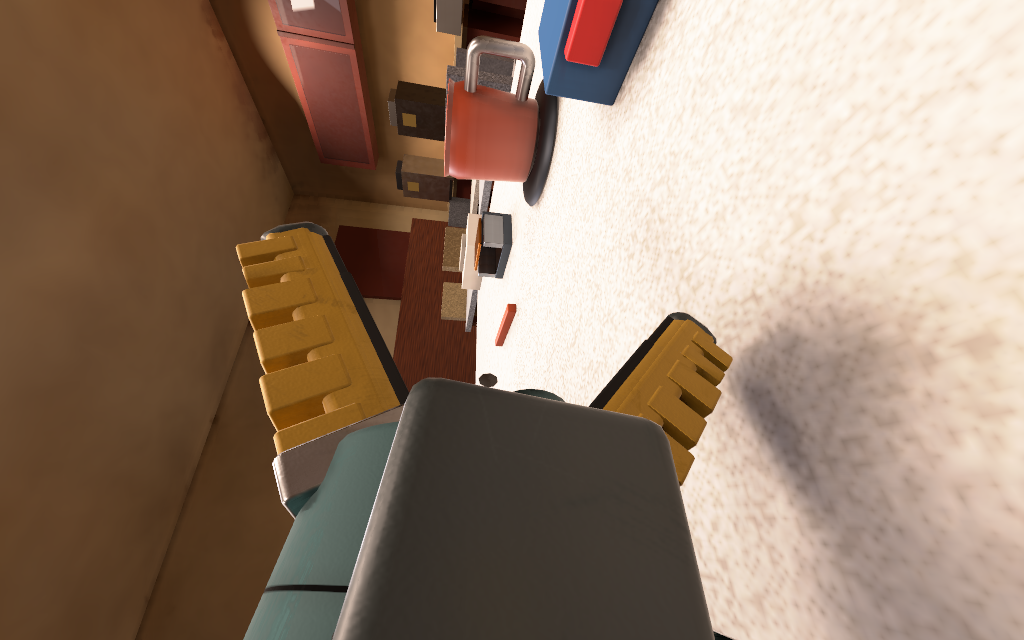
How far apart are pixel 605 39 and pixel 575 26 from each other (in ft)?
0.07

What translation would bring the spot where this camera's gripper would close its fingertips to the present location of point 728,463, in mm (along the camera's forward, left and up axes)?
(16, -91, -65)

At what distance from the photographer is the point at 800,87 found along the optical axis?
125 millimetres

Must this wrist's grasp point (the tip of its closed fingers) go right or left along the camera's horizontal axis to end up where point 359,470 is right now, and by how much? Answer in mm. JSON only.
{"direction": "left", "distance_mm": 21}

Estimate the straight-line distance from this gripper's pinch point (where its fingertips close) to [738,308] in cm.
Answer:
9.7

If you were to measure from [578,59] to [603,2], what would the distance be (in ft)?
0.10

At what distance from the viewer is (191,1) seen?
9.994 ft

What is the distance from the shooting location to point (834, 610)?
10.4 centimetres

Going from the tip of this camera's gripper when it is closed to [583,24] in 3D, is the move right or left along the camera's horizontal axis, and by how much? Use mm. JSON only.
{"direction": "right", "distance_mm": 48}

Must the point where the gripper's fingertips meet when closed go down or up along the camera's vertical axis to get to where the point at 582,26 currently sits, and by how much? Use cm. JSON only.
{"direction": "up", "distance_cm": 17.4}

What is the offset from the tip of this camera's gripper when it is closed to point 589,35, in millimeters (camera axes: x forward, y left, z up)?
(96, -52, 171)

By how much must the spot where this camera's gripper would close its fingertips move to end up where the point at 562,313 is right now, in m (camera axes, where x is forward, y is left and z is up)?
(0.240, -0.056, 0.000)

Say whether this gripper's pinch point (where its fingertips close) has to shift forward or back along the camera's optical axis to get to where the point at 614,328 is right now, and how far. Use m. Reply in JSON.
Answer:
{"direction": "forward", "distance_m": 0.123}

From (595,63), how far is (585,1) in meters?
0.04

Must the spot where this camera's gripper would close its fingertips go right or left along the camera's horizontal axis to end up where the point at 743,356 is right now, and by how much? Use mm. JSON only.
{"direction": "right", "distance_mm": 95}

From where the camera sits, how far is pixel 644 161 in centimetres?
22.7

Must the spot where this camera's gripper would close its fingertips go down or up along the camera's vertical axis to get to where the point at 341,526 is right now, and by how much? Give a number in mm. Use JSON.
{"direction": "down", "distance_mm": 37}

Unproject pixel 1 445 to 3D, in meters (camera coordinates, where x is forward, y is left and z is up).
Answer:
(1.927, 2.723, -0.669)

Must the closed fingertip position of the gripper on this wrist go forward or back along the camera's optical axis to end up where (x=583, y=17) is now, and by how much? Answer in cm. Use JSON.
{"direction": "forward", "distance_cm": 8.8}

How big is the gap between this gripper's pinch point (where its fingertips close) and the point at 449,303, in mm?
3498
